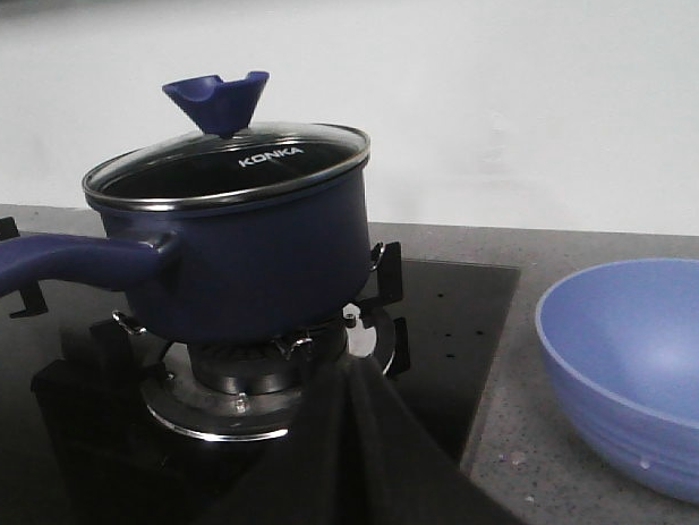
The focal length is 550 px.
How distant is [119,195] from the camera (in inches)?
11.12

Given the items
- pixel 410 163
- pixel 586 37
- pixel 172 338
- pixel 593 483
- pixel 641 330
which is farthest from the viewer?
pixel 410 163

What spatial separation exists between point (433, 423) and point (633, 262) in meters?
0.151

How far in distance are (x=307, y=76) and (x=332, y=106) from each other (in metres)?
0.041

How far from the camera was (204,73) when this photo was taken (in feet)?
2.093

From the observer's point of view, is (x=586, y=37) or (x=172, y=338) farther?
(x=586, y=37)

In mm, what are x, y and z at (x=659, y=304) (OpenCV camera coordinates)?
(185, 25, 334)

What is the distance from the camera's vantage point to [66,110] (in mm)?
742

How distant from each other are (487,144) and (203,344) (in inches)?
14.39

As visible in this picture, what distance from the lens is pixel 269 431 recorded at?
1.059ft

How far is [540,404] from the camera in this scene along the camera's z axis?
333 mm

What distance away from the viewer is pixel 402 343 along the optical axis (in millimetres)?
395

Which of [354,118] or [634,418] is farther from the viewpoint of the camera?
[354,118]

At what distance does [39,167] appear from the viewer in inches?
31.66

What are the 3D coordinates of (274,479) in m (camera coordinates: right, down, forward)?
(-0.010, 0.028, 0.073)

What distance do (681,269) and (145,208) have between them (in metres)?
0.300

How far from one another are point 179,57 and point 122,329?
40.3 cm

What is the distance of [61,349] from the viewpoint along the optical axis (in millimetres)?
443

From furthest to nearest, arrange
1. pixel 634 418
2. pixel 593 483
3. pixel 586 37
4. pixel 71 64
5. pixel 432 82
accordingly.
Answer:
pixel 71 64 > pixel 432 82 > pixel 586 37 > pixel 593 483 > pixel 634 418

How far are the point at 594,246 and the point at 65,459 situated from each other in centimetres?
44.6

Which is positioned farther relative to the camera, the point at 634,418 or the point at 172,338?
the point at 172,338

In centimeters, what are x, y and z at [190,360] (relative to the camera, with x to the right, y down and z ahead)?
(-10.7, 6.5, 37.6)

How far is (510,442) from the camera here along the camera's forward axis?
0.308m
